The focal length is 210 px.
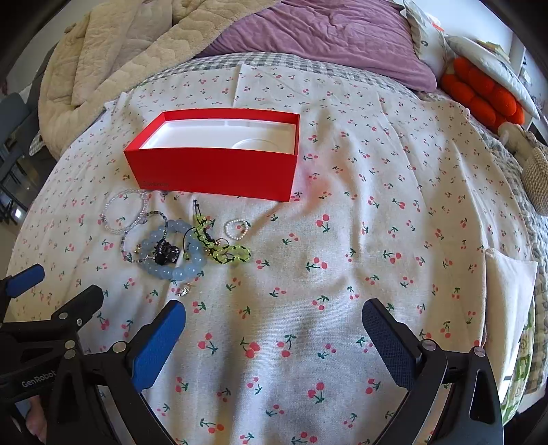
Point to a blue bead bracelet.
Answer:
(178, 274)

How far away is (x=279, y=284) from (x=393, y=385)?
0.429 feet

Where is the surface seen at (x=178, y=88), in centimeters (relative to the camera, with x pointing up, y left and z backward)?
(32.0, 20.2, -32.4)

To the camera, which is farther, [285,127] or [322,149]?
[322,149]

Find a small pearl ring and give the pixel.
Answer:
[236,221]

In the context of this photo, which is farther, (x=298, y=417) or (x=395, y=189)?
(x=395, y=189)

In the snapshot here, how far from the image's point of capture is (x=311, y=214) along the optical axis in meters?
0.197

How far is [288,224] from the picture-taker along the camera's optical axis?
19.3 cm

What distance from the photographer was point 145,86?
33.3 centimetres

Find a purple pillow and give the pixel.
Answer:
(325, 38)

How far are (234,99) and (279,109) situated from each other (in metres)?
0.096

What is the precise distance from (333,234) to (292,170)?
68mm

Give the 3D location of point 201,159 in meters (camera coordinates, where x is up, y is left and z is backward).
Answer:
(0.074, 0.066, -0.171)

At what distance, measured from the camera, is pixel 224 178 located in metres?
0.190

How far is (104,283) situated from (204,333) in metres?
0.118

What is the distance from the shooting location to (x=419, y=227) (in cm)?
20.0

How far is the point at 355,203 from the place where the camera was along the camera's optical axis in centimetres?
20.5

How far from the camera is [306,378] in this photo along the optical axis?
0.128 m

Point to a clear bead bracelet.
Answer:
(104,214)

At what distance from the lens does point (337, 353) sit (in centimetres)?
13.4

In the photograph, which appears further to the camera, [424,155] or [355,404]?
[424,155]

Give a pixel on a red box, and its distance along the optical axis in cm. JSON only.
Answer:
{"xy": [212, 171], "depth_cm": 18.4}

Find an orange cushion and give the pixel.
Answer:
[484,92]
